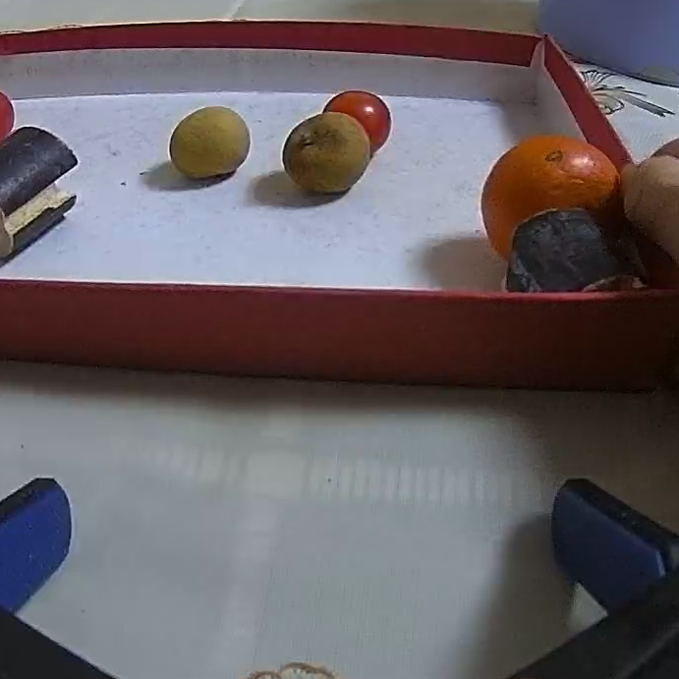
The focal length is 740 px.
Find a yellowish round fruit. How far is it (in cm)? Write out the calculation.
Pixel: (209, 142)
Endpoints: (169, 144), (250, 144)
Span in pixels = 250 - 169 = 81 px
Real span ≈ 2.9 cm
Distance = focal length * real span / span in pixels = 740 * 2.9 / 81 = 26.5 cm
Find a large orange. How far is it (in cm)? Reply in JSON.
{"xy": [549, 186], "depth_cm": 19.0}
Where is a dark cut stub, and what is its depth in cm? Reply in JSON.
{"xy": [569, 259], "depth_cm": 17.4}
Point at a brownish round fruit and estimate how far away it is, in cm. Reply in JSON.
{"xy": [328, 152], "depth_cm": 24.0}
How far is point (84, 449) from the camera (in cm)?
16.6
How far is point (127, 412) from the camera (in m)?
0.176
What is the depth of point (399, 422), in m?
0.173
